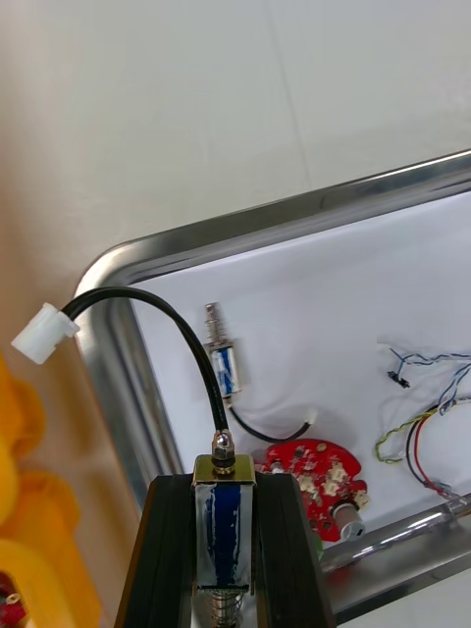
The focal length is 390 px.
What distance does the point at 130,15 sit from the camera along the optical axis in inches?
8.03

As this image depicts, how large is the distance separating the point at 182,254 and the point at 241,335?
0.064m

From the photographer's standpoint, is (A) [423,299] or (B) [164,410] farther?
(A) [423,299]

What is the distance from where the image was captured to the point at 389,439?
0.259 meters

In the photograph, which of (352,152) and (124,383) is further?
(352,152)

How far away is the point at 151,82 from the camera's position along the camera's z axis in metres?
0.210

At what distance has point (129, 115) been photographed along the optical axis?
21.0cm

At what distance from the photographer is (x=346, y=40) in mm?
225

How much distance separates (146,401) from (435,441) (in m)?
0.200

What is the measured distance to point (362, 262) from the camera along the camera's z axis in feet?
0.789

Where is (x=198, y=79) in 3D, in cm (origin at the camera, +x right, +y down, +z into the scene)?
(-1.5, -12.5, 21.4)

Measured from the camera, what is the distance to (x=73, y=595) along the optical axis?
17.4cm

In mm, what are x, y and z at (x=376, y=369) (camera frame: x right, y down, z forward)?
(98, 42, 251)

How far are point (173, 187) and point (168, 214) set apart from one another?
0.050 feet

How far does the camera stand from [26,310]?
0.700 ft

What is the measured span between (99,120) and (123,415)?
0.159 metres

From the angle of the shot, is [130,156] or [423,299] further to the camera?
[423,299]
